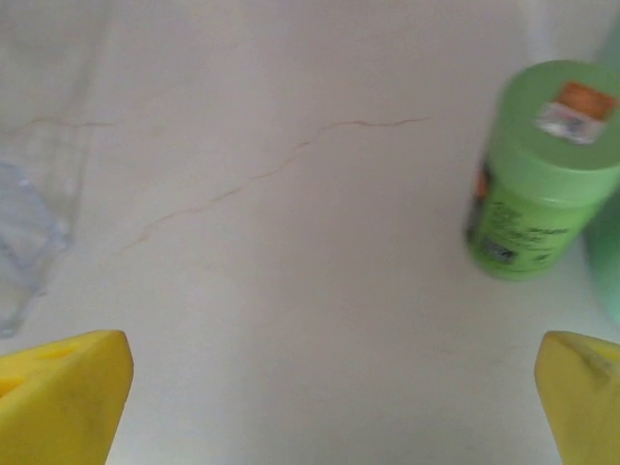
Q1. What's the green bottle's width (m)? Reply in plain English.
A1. It measures about 0.051 meters.

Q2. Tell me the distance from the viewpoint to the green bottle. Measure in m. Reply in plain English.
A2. It's roughly 0.144 meters from the lens.

